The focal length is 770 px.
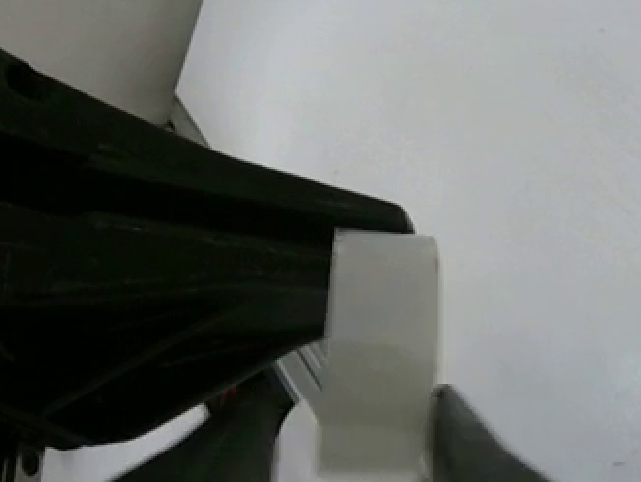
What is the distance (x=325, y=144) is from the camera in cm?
56.0

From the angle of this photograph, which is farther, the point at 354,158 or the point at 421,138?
the point at 354,158

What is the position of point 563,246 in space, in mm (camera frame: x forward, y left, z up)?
(382, -122, -3)

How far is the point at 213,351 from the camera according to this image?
170 mm

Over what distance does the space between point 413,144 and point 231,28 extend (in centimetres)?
27.2

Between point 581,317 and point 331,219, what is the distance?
0.25 meters

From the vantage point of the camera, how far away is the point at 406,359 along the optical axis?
131 mm

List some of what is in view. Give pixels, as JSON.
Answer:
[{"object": "tape ring", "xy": [380, 349]}]

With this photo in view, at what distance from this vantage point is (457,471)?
95 mm

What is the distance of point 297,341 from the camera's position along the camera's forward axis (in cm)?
16.7

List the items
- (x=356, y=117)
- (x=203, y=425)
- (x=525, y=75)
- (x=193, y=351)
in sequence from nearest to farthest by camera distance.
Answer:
1. (x=203, y=425)
2. (x=193, y=351)
3. (x=525, y=75)
4. (x=356, y=117)

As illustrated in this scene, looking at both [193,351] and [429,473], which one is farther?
[193,351]

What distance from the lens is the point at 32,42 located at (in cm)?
73.8

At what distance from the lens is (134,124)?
14.9 centimetres

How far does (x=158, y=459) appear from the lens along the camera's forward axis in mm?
101

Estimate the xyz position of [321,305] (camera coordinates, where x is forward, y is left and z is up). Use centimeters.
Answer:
(15.6, 0.0, -1.3)

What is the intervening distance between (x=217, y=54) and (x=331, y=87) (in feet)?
0.61

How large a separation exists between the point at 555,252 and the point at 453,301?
0.259ft
